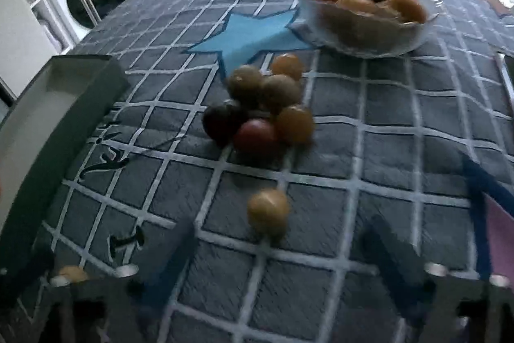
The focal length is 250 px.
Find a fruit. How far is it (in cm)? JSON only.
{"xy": [223, 119], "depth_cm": 14.4}
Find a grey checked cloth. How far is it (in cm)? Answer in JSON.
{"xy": [294, 323], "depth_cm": 9.8}
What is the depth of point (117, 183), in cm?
14.8
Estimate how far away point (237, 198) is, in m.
0.135
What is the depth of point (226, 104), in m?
0.146
